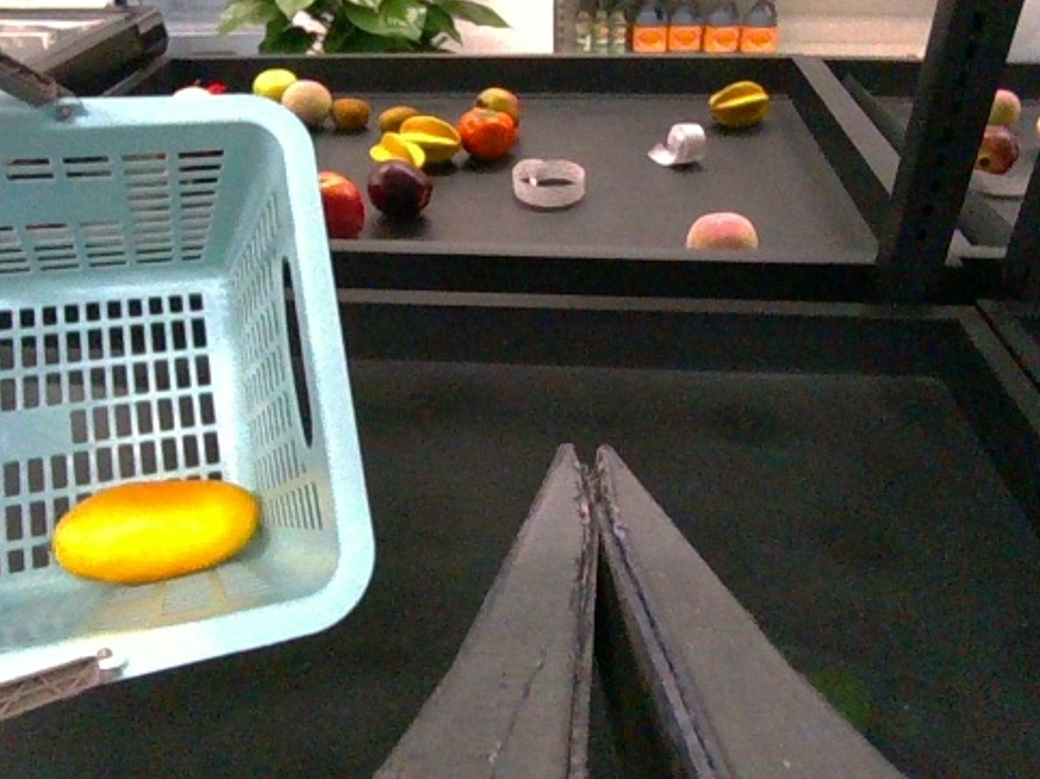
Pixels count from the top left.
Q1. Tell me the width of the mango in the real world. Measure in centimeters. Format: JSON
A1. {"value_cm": 6.2}

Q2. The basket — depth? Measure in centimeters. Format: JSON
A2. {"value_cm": 46.0}

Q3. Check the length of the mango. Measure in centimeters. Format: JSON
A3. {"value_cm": 12.5}

